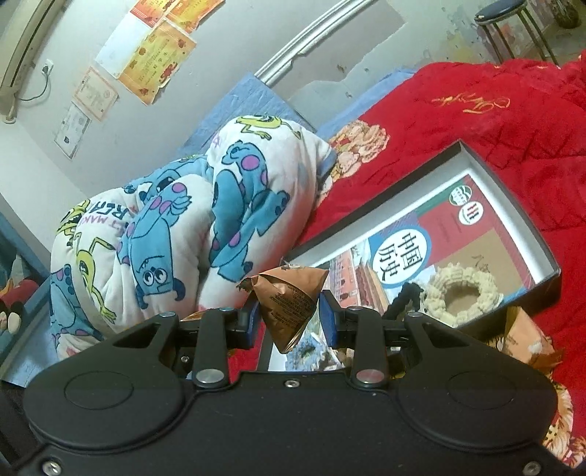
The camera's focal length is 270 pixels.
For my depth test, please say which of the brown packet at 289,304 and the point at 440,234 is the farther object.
point at 440,234
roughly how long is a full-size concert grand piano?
About 2.7 m
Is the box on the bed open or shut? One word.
Open
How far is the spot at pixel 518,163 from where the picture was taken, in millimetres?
216
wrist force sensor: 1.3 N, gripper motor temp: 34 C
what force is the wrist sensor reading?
The wrist force sensor reads 1.3 N.
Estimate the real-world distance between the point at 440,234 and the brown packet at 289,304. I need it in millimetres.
208
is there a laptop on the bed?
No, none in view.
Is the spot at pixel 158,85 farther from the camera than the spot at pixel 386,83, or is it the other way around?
spot at pixel 158,85
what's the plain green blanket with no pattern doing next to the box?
The blanket next to the box isn't plain green, it's white with blue and green cartoon characters.
